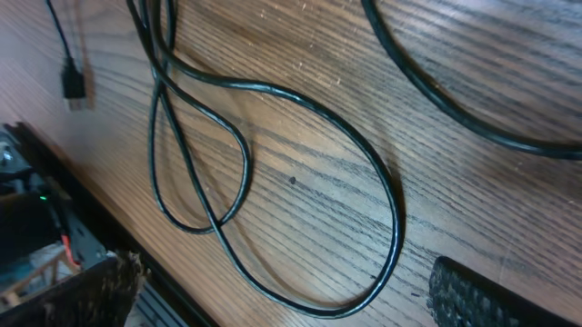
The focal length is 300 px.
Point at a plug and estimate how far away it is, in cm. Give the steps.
Pixel: (71, 77)
Edge pixels: (70, 57), (76, 109)
Apparent size = √((76 − 70)² + (109 − 57)²) = 52 px
Physical size ≈ 5.0 cm
Depth = focal length × physical size ÷ apparent size = 300 × 5.0 ÷ 52 = 28.8 cm
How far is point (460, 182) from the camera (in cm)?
12.4
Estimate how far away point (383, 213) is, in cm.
14.6
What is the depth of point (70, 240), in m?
0.323
